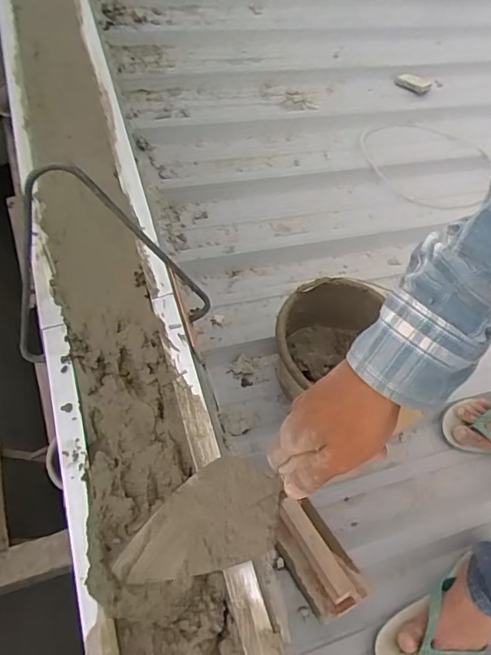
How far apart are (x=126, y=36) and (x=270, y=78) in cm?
44.6

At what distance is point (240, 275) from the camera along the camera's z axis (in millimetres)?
1108

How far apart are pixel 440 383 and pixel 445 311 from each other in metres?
0.05

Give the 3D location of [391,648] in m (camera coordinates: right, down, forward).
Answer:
(0.219, 0.481, 0.755)

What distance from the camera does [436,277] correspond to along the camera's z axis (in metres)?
0.30

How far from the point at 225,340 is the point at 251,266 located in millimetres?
222

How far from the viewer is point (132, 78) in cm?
141.6

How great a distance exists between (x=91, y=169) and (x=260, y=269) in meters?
0.54

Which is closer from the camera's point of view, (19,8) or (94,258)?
(94,258)

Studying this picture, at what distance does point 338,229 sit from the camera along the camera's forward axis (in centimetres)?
123.3

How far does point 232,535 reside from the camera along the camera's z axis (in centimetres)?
41.5

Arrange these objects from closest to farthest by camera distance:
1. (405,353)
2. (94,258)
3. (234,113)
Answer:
(405,353) → (94,258) → (234,113)

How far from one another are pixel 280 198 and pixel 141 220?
712 millimetres

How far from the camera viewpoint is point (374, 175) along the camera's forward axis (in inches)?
53.29

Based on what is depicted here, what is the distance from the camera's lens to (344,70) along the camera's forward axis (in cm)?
163.2

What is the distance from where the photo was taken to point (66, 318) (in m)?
0.54

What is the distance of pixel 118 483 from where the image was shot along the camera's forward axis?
45.4 cm

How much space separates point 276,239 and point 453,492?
651 millimetres

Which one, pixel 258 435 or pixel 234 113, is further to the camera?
pixel 234 113

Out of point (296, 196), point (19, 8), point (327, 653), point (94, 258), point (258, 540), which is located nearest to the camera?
point (258, 540)

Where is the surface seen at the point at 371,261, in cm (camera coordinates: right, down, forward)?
(30.2, -15.8, 120.2)

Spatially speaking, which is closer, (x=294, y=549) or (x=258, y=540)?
(x=258, y=540)

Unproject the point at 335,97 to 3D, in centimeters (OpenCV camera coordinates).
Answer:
(27.5, -70.3, 154.1)
